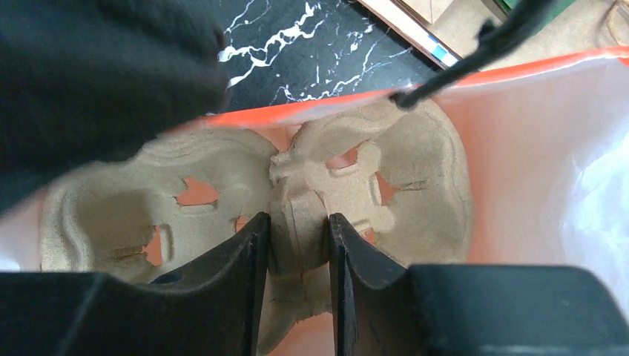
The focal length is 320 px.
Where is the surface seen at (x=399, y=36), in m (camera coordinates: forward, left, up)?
(0.317, -0.084, 0.143)

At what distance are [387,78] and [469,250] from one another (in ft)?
0.70

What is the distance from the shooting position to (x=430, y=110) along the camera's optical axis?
152mm

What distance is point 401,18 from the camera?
0.940 ft

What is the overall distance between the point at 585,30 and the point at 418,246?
0.835ft

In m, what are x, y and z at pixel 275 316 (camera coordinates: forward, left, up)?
(0.140, 0.017, -0.059)

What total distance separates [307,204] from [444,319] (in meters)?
0.10

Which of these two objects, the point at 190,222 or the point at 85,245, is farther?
the point at 190,222

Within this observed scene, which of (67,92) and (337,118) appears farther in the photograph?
(337,118)

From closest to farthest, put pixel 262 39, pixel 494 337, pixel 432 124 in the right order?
pixel 494 337 < pixel 432 124 < pixel 262 39

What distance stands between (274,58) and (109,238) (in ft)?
0.80

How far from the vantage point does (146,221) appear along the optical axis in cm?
15.8

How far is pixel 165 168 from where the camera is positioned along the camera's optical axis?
140 millimetres

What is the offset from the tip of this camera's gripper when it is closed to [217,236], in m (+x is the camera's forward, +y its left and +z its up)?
(0.018, 0.043, -0.011)

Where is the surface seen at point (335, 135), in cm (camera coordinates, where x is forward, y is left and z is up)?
(14.4, -0.9, 2.0)

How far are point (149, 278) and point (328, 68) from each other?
0.25 meters

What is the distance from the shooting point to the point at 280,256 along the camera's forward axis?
13.6cm

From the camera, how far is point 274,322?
0.14 metres

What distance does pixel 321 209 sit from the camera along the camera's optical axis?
0.14 meters

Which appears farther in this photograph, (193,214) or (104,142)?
(193,214)

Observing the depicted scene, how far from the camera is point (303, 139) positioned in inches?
5.18

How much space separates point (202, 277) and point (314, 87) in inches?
11.24

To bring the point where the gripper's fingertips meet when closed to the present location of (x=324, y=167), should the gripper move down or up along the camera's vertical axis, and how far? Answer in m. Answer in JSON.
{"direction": "up", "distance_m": 0.024}

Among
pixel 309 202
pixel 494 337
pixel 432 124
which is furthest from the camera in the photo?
pixel 432 124

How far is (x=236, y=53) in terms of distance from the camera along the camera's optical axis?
331 mm

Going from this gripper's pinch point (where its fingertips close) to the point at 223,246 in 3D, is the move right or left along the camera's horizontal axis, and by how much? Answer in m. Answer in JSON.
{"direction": "left", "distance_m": 0.021}

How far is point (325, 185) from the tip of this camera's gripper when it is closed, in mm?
21
